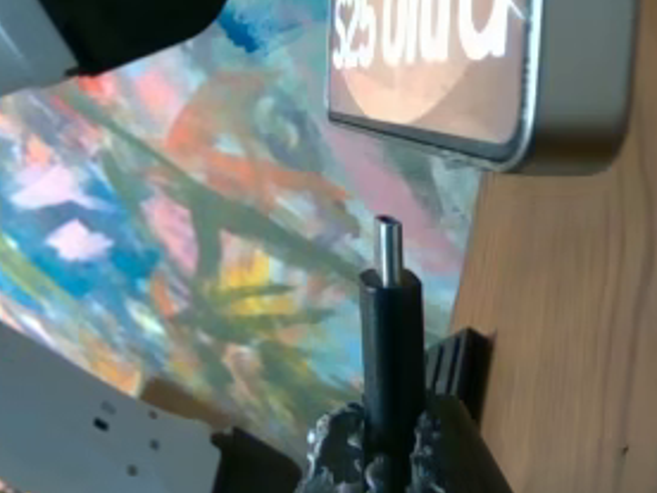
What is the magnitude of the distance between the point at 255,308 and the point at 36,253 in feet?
1.38

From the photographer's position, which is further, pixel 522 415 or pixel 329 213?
pixel 329 213

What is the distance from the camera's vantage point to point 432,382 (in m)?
0.60

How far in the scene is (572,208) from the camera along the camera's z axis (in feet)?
1.93

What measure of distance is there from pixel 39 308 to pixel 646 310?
4.552ft

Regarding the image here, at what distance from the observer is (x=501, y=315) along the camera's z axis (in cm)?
59.3

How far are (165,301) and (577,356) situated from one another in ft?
3.47

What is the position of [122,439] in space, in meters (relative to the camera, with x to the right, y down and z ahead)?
(-0.104, 0.097, 0.410)

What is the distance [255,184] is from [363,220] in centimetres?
16.4

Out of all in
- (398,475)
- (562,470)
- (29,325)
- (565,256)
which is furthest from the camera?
(29,325)

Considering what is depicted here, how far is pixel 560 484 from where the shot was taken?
1.451ft

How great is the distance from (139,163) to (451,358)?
718mm

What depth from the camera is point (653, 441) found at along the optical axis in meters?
0.40

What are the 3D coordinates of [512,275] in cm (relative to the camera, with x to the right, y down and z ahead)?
(14.8, 2.2, 61.2)

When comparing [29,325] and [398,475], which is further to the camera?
[29,325]

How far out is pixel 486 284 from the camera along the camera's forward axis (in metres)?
0.64

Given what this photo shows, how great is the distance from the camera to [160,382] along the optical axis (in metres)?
1.70

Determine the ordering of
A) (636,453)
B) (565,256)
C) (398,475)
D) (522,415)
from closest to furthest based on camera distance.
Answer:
(398,475) < (636,453) < (522,415) < (565,256)

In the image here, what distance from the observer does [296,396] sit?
1571mm

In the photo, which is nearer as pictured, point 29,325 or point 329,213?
point 329,213

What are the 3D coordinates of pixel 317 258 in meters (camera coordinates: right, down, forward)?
(-0.014, 0.016, 1.220)

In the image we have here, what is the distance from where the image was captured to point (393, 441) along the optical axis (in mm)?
86

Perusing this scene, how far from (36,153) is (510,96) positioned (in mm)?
1258
